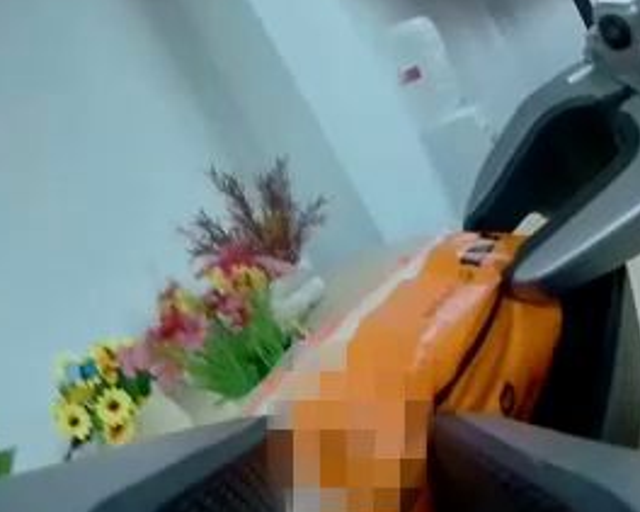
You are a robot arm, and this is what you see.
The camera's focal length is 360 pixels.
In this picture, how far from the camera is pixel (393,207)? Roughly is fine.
Pixel (393,207) is at a depth of 48 inches.
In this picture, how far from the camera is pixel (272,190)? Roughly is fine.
Pixel (272,190) is at a depth of 23 inches.
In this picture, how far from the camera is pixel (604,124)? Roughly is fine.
Pixel (604,124) is at a depth of 6 inches.
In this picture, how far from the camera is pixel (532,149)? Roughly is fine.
Pixel (532,149) is at a depth of 6 inches.
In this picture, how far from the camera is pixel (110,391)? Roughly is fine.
Pixel (110,391) is at a depth of 15 inches.
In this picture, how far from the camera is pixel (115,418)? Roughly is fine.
Pixel (115,418) is at a depth of 14 inches.
